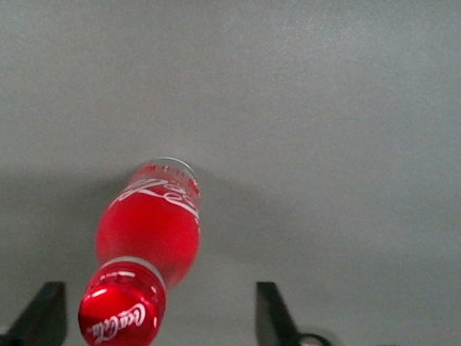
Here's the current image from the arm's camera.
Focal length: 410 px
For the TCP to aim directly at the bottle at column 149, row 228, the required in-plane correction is 4 mm to the left and 19 mm up.
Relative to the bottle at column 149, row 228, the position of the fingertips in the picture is lower.
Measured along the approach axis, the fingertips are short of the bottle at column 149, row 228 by 22 mm.
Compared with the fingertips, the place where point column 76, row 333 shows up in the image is lower.
